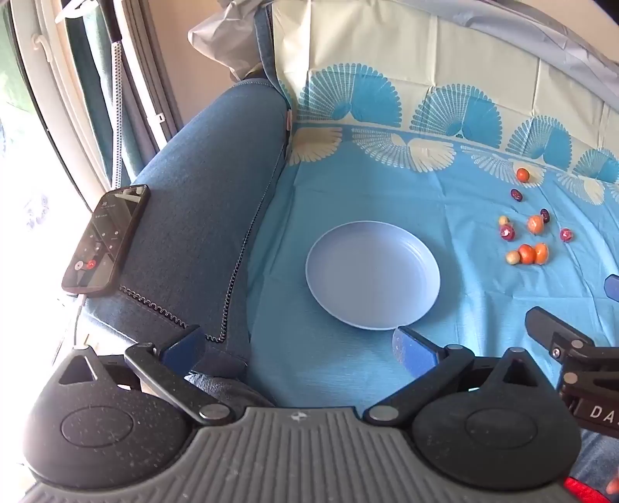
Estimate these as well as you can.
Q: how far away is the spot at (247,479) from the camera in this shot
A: 4.0 cm or so.
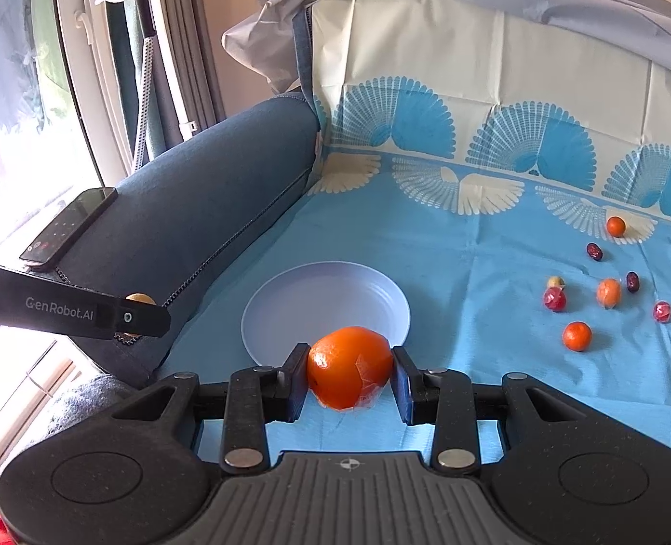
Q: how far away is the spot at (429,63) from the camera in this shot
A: 60.4 cm or so.
